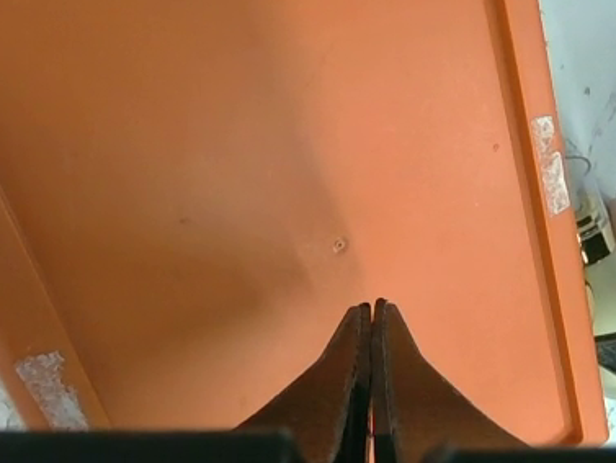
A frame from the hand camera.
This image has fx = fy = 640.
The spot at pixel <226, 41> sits 0.147 meters from the camera.
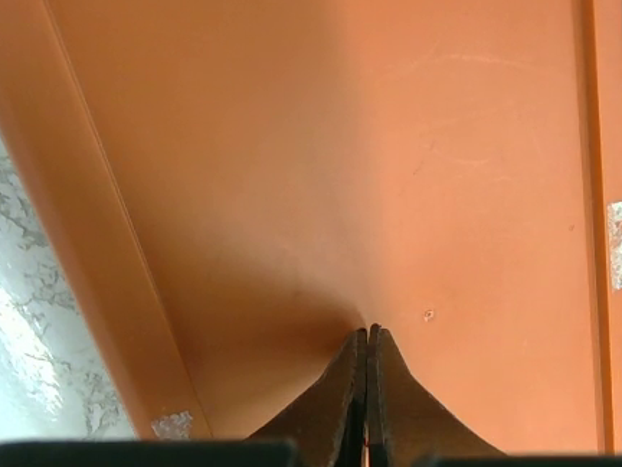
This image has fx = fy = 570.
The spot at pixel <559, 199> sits 0.168 meters from the camera.
